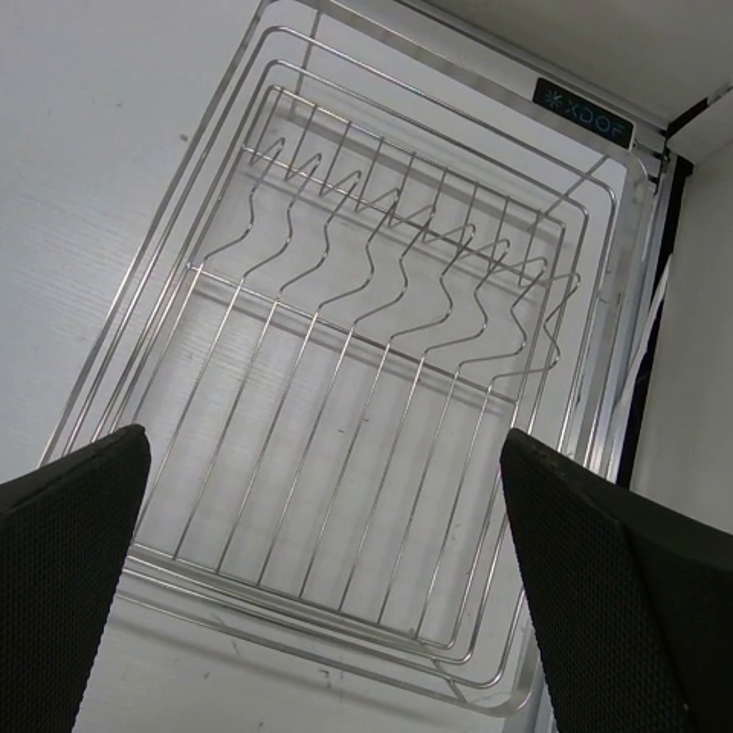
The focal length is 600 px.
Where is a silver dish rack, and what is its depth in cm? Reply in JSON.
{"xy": [381, 275], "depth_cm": 49.2}
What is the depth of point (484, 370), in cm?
50.0
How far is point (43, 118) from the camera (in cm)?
45.3
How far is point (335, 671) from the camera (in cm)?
43.1
